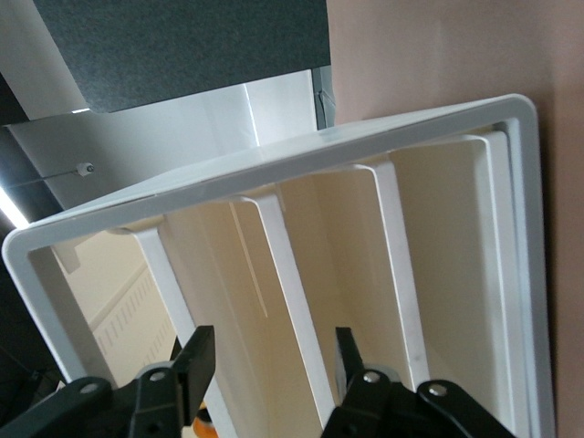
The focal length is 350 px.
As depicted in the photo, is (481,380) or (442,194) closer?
(442,194)

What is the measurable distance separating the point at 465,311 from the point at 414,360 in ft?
0.300

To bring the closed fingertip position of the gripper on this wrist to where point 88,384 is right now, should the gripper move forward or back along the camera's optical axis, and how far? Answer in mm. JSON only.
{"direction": "back", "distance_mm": 58}

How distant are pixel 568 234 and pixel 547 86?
0.083 metres

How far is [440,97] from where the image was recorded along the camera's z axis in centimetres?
29.6

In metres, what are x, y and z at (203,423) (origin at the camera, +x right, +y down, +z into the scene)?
(-0.067, 0.147, 0.257)

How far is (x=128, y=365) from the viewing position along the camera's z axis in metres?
0.243

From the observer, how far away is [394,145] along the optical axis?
0.607 feet

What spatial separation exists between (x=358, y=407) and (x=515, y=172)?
0.569 ft

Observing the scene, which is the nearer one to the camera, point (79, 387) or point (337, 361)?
point (79, 387)

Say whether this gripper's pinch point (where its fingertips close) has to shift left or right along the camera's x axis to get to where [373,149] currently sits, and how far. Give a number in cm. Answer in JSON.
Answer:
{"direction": "right", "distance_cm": 5.1}

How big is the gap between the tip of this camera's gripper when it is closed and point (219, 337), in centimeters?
9.4

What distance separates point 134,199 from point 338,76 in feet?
1.594

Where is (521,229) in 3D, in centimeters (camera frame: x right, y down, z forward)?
(13.6, 0.4, 21.1)

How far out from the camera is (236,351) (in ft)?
0.959

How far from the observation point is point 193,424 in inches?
10.22

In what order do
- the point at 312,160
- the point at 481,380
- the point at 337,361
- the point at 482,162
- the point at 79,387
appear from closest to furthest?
the point at 79,387 < the point at 337,361 < the point at 312,160 < the point at 482,162 < the point at 481,380

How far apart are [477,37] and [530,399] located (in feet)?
0.827

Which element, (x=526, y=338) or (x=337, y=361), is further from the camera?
(x=526, y=338)

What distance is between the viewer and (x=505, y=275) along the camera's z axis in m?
0.226

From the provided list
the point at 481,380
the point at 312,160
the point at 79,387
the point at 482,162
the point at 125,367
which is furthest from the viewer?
the point at 481,380

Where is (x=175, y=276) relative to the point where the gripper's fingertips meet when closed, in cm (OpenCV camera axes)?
(-5.5, -3.2, 3.1)

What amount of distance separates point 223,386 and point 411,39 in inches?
12.82

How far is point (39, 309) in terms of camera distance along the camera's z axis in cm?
18.8

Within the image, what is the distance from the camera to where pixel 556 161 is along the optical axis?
196 millimetres

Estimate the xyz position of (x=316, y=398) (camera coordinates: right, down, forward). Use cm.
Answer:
(1.4, 11.3, 22.7)

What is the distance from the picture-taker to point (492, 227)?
8.91 inches
